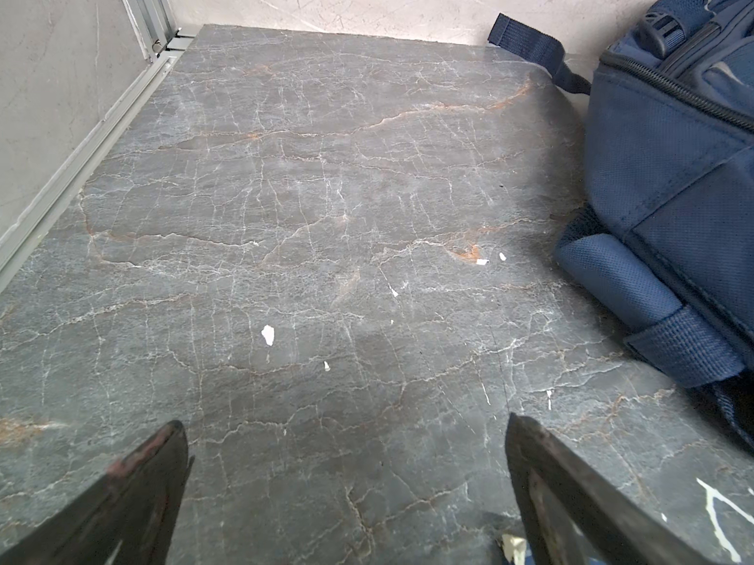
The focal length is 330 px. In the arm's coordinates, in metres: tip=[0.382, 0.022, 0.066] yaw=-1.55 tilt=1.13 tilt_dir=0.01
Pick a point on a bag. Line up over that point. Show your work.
Bag: pixel (688, 243)
Going straight down, the gripper lands at: (345, 477)
Error right in the picture ≈ 0.144 m
Error up in the picture ≈ 0.071 m
Picture right, in the arm's axes = (cos(yaw), sin(yaw)) = (cos(-1.55), sin(-1.55)) = (0.021, -1.000)
Picture up, in the arm's axes = (-sin(yaw), cos(yaw)) = (1.000, 0.021)
Move = error right × picture right + error up × picture up = 0.144 × (0.021, -1.000) + 0.071 × (1.000, 0.021) = (0.074, -0.143) m
Goal = tip + move = (0.382, 0.022) + (0.074, -0.143) = (0.456, -0.121) m
Length of the move = √(0.074² + (-0.143)²) = 0.161 m
Already lined up (within 0.02 m)? 0.161 ≥ 0.02, so no
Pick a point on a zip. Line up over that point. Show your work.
Zip: pixel (611, 59)
Going straight down, the gripper lands at: (345, 477)
Error right in the picture ≈ 0.159 m
Error up in the picture ≈ 0.192 m
Picture right, in the arm's axes = (cos(yaw), sin(yaw)) = (cos(-1.55), sin(-1.55)) = (0.021, -1.000)
Picture up, in the arm's axes = (-sin(yaw), cos(yaw)) = (1.000, 0.021)
Move = error right × picture right + error up × picture up = 0.159 × (0.021, -1.000) + 0.192 × (1.000, 0.021) = (0.195, -0.155) m
Goal = tip + move = (0.382, 0.022) + (0.195, -0.155) = (0.577, -0.133) m
Length of the move = √(0.195² + (-0.155)²) = 0.249 m
Already lined up (within 0.02 m)? 0.249 ≥ 0.02, so no
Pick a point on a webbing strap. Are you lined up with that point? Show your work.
Webbing strap: pixel (514, 37)
Going straight down, the gripper lands at: (345, 477)
Error right in the picture ≈ 0.178 m
Error up in the picture ≈ 0.365 m
Picture right, in the arm's axes = (cos(yaw), sin(yaw)) = (cos(-1.55), sin(-1.55)) = (0.021, -1.000)
Picture up, in the arm's axes = (-sin(yaw), cos(yaw)) = (1.000, 0.021)
Move = error right × picture right + error up × picture up = 0.178 × (0.021, -1.000) + 0.365 × (1.000, 0.021) = (0.369, -0.170) m
Goal = tip + move = (0.382, 0.022) + (0.369, -0.170) = (0.751, -0.148) m
Length of the move = √(0.369² + (-0.170)²) = 0.406 m
Lined up (within 0.02 m)? 0.406 ≥ 0.02, so no
